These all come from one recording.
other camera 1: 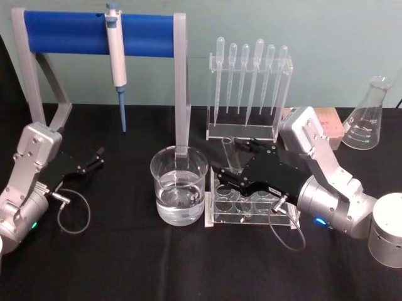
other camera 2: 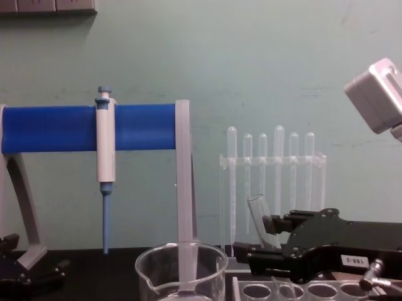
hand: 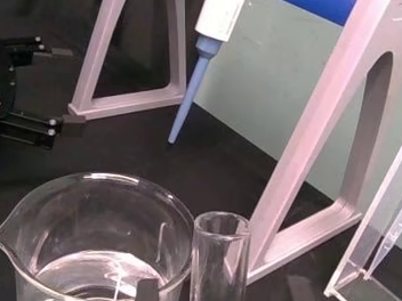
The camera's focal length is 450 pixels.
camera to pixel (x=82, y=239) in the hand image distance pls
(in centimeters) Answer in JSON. {"estimate_cm": 27}
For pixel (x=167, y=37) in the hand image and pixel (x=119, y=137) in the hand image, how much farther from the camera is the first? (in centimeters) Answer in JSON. {"estimate_cm": 40}
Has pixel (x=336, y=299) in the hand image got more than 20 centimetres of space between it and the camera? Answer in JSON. {"estimate": true}
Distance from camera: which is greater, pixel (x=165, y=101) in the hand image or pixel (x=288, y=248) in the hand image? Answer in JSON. {"estimate": "pixel (x=165, y=101) in the hand image"}
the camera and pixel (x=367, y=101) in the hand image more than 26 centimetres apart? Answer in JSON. {"estimate": true}
